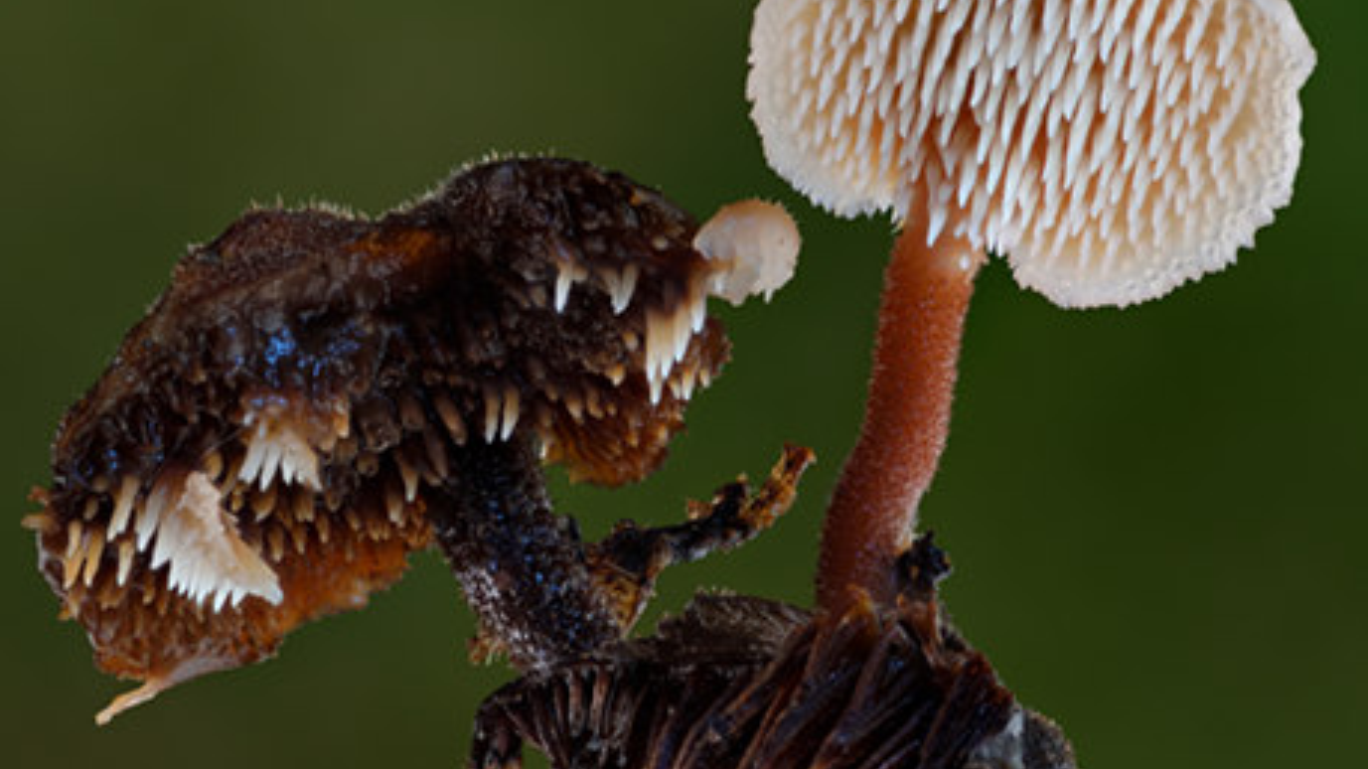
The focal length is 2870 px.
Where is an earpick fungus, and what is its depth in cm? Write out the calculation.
Position in the image: (380, 403)
Edges: (46, 570), (779, 213)
Apparent size = √((779 - 46)² + (570 - 213)²) = 815 px
True size ≈ 1.6 cm
Distance = focal length · true size / apparent size = 2870 · 1.6 / 815 = 5.6 cm
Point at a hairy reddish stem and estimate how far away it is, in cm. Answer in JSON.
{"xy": [898, 412], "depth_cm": 5.7}
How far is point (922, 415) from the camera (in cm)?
5.7
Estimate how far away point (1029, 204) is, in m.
0.055
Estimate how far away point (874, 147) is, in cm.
5.6
